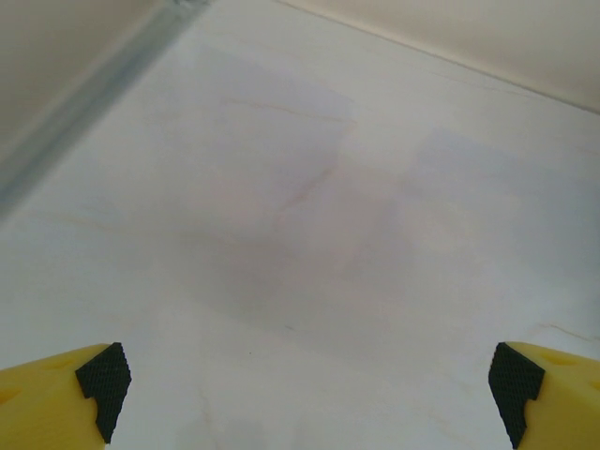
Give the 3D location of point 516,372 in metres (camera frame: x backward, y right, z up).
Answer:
(-0.082, 0.049, -0.033)

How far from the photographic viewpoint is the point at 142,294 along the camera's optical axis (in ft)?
0.827

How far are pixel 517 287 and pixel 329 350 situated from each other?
6.51 inches

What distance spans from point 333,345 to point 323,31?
36.2cm

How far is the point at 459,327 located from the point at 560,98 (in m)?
0.349

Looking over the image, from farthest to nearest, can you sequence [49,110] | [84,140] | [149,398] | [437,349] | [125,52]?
[125,52] > [49,110] > [84,140] > [437,349] > [149,398]

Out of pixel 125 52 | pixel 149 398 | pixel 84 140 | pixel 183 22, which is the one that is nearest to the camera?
pixel 149 398

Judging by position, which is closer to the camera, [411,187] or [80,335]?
[80,335]

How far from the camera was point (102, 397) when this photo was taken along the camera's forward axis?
0.280 feet

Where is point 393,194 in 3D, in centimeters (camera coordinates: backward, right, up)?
(-32.6, 8.2, 2.6)

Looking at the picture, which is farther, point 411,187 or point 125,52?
point 125,52

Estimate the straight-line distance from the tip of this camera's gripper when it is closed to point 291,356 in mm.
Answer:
161

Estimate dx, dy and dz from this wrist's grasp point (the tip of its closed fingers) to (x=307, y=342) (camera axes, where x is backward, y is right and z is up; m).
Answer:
(-0.158, 0.003, -0.046)

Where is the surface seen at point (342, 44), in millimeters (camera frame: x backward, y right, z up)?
(-427, 49, 209)

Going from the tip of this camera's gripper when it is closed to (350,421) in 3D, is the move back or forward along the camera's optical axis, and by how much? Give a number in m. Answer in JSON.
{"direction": "forward", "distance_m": 0.137}

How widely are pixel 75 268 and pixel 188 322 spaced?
0.089 m

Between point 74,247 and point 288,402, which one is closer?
point 288,402

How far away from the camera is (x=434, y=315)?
274 millimetres

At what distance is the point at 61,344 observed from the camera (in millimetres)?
230

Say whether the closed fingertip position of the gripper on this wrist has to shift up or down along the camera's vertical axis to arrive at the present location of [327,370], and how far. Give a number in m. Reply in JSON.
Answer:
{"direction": "down", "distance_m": 0.062}

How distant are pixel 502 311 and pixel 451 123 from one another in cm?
20.1

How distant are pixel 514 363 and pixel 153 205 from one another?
0.874 ft

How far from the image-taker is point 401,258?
0.966 feet

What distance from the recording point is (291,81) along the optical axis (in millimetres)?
383

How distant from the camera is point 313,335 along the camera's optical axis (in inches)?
10.02

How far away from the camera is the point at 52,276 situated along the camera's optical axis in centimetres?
25.0

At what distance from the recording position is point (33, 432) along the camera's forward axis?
65mm
